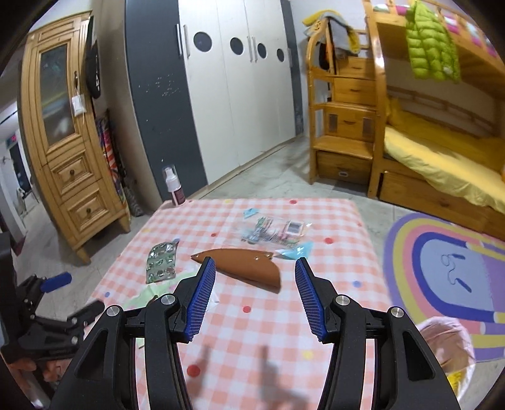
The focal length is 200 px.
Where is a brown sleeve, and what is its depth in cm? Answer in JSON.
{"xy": [243, 263], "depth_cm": 25.4}
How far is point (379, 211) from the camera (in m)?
1.000
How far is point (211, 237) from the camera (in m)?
0.330
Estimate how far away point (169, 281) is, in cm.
25.4
